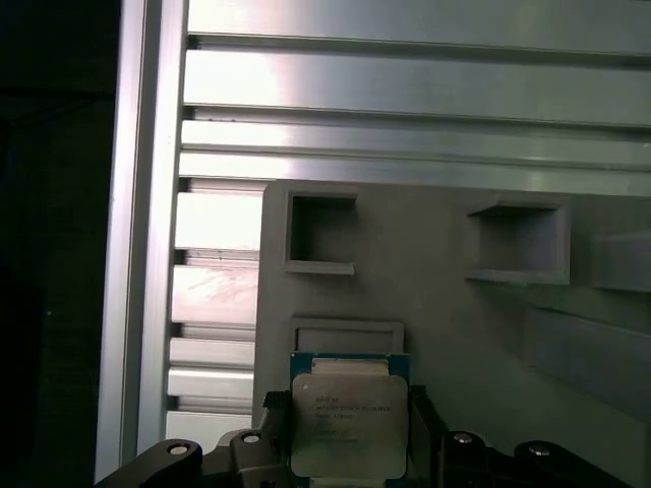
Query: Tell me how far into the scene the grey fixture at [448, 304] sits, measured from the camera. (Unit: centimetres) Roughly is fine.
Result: 21
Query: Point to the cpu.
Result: [348, 423]
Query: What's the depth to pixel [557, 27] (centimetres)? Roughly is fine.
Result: 22
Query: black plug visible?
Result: nope
